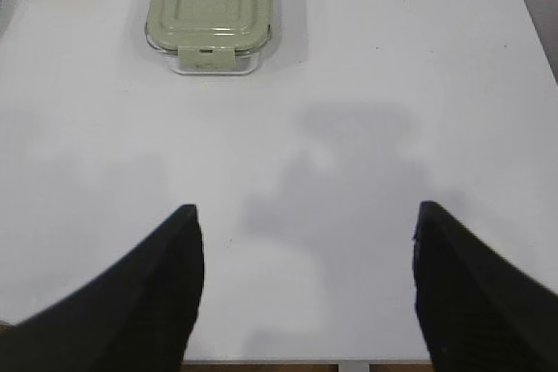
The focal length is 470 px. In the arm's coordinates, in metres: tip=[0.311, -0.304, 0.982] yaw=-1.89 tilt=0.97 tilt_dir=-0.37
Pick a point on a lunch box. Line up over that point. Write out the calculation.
Lunch box: at (208, 8)
Spot straight below the gripper: (279, 355)
Offset right in the picture ≈ -0.067 m
Offset up in the picture ≈ 0.273 m
Picture right, in the arm's axes = (cos(yaw), sin(yaw)) = (cos(-1.89), sin(-1.89)) = (-0.314, -0.949)
Picture up, in the arm's axes = (-sin(yaw), cos(yaw)) = (0.949, -0.314)
Move = offset right * picture right + offset up * picture up = -0.067 * (-0.314, -0.949) + 0.273 * (0.949, -0.314) = (0.280, -0.022) m
Target = tip + move = (0.311, -0.304) + (0.280, -0.022) = (0.591, -0.326) m
Distance to move = sqrt(0.280^2 + (-0.022)^2) = 0.281 m
Already lined up (within 0.02 m)? 0.281 >= 0.02, so no
